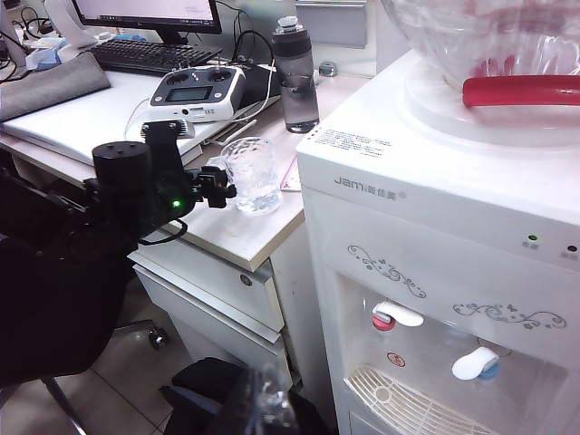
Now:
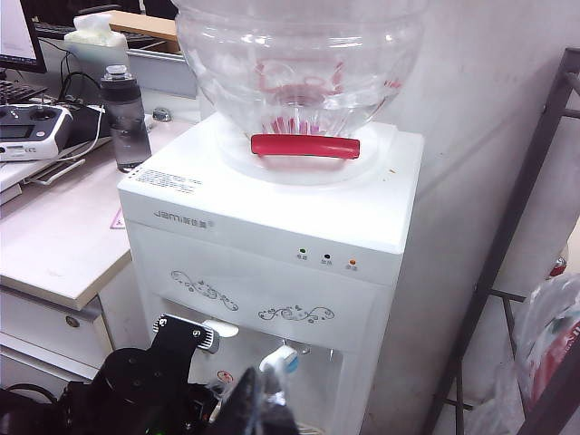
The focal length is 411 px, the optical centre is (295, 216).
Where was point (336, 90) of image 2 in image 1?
out of view
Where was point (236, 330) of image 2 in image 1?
[420, 319]
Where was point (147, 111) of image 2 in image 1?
[315, 65]
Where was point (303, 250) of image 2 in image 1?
[533, 237]
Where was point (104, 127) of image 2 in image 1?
[274, 85]
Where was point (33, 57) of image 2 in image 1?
[210, 18]
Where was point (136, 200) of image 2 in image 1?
[315, 164]
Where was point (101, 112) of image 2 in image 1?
[271, 71]
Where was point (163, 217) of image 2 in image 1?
[344, 184]
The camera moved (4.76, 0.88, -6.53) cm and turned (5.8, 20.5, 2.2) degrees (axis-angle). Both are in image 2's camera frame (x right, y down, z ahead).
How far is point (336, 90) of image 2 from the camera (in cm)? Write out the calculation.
Same point in image 1: out of view, so can't triangulate
Estimated depth ≈ 36.0 cm
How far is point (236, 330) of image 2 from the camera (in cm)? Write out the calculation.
Same point in image 1: (420, 319)
Lens distortion: small
With the camera's turn undone = (420, 319) rotated by (-5.8, -20.5, -2.2) degrees = (275, 357)
Shift in x = 275 − 236 = 39 px
Pixels from centre = 275 − 295 = -20 px
Depth = (focal length × move right − pixels from centre × move ahead) ÷ shift = (411 × 4.76 − (-20) × (-6.53)) ÷ 39 = (1956.36 − 130.6) ÷ 39 = 1825.76 ÷ 39 = 46.8 cm
